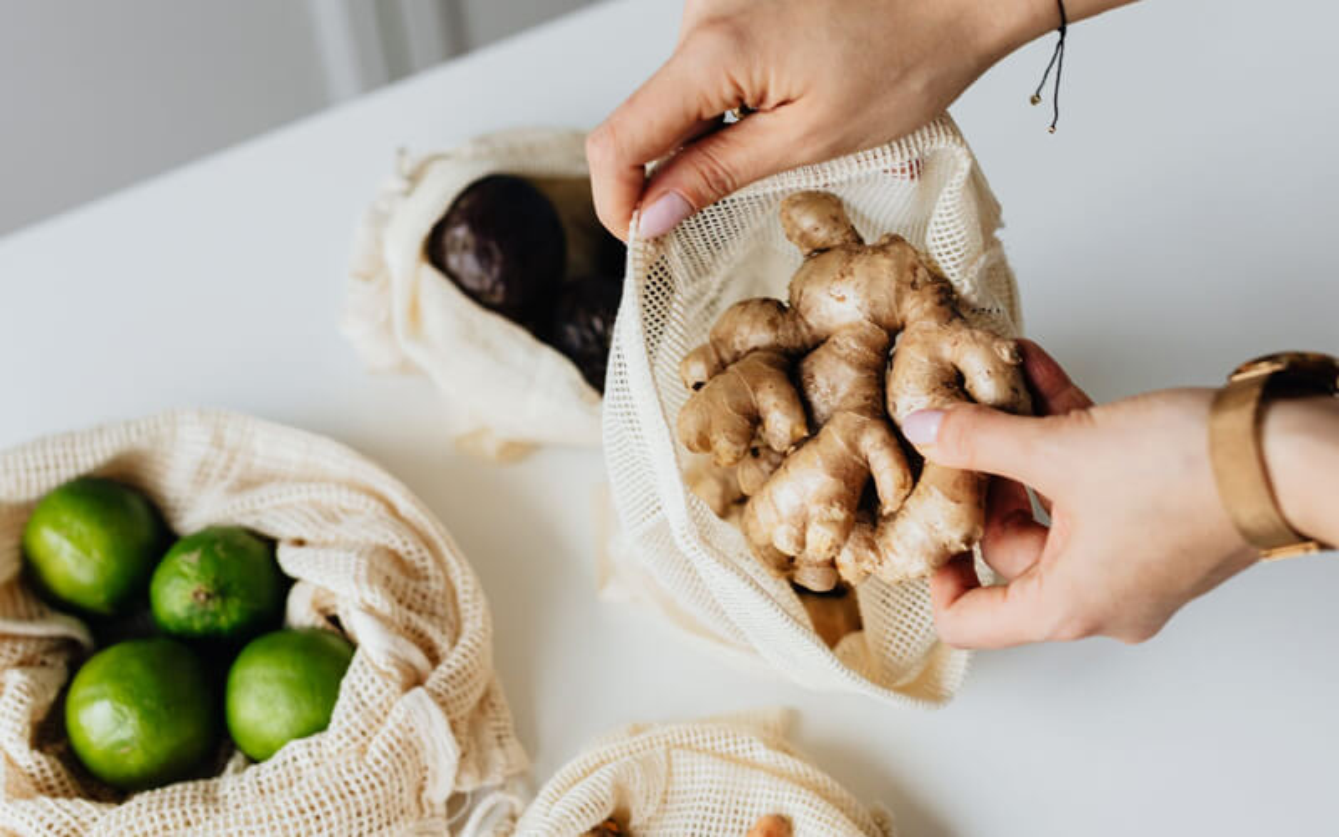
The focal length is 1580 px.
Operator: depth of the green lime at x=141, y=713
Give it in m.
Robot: 0.587 m
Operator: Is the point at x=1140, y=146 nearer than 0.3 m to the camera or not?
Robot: No
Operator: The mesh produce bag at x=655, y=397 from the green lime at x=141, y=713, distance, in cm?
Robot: 23.0 cm
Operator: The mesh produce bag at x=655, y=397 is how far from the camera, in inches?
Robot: 21.0 in
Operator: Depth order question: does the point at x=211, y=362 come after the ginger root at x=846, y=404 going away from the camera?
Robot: Yes
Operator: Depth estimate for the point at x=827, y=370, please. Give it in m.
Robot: 0.544 m
